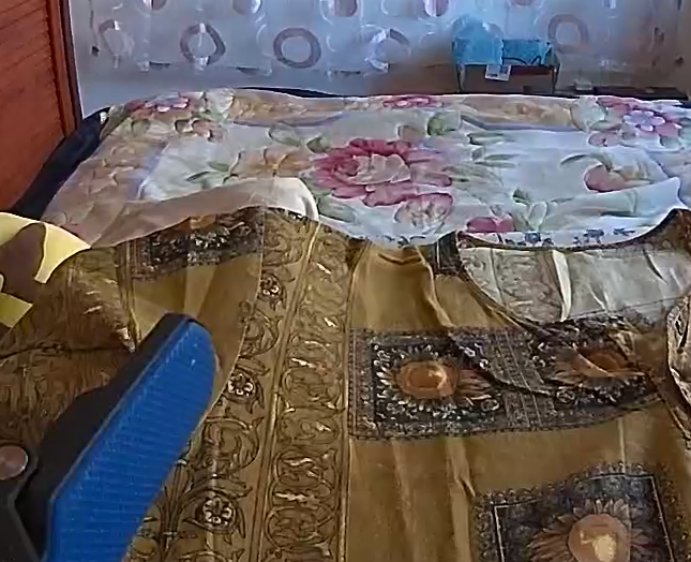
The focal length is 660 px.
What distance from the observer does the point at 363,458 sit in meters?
0.315

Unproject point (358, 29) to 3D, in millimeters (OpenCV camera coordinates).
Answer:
(27, -824, 2097)

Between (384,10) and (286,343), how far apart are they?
1930 mm

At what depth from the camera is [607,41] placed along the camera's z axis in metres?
2.063

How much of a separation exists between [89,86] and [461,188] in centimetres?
163.9

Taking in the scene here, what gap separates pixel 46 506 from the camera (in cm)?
7.3

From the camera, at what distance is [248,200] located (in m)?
0.451

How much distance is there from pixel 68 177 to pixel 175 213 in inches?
32.50

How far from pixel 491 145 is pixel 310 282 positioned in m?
1.004

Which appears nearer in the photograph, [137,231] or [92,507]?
[92,507]

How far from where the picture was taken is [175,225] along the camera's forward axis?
42.4 centimetres

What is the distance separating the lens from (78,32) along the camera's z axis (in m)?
2.116

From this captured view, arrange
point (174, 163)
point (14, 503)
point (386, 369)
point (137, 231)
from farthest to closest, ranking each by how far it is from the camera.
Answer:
point (174, 163) > point (137, 231) > point (386, 369) > point (14, 503)

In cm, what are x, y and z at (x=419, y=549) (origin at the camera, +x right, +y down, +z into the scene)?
(2.7, 11.8, 27.4)

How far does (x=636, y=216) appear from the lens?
105.1cm

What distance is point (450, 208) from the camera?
1.108 m

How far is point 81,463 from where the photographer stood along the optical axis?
3.16 inches

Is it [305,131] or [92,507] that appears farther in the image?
[305,131]

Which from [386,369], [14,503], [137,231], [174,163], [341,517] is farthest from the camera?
[174,163]

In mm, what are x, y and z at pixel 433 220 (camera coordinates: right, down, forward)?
(142, -98, 1066)

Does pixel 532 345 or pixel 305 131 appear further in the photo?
pixel 305 131

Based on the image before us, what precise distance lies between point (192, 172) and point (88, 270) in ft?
2.839

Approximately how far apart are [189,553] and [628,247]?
1.225 feet
